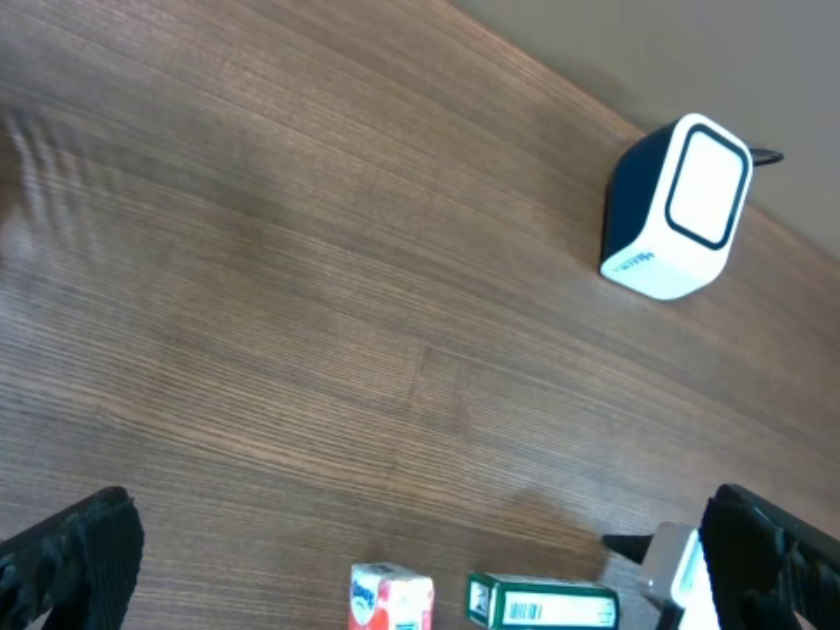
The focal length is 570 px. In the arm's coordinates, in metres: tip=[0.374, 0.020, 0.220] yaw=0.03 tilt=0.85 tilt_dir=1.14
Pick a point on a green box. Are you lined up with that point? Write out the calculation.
Green box: pixel (515, 602)
Where the gripper would land if lowered straight down: (219, 489)
Offset right in the image ≈ 0.162 m
Offset up in the image ≈ -0.060 m
Image right, in the arm's axes = (cos(yaw), sin(yaw)) = (cos(0.03), sin(0.03)) = (1.000, 0.030)
Image up, in the arm's axes = (-sin(yaw), cos(yaw)) = (-0.030, 1.000)
Move = offset right × image right + offset up × image up = 0.162 × (1.000, 0.030) + (-0.060) × (-0.030, 1.000) = (0.164, -0.055) m
Goal = tip + move = (0.374, 0.020) + (0.164, -0.055) = (0.538, -0.035) m
Distance to move = √(0.164² + (-0.055)²) = 0.173 m
Lined up (within 0.02 m)? 0.173 ≥ 0.02, so no
